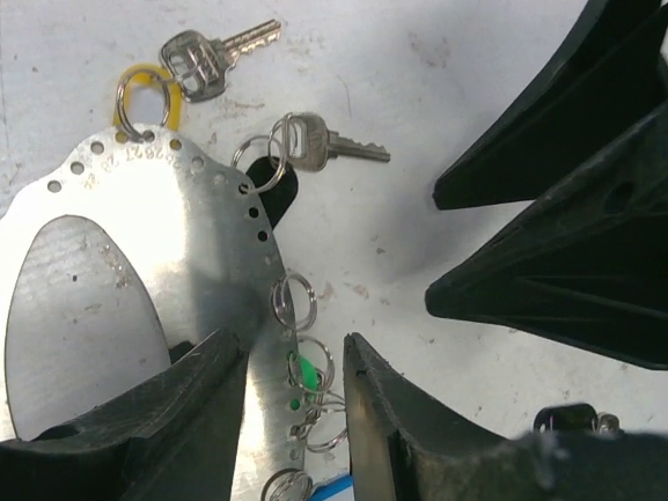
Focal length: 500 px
finger-to-silver plate at [189, 230] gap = 2.5 inches
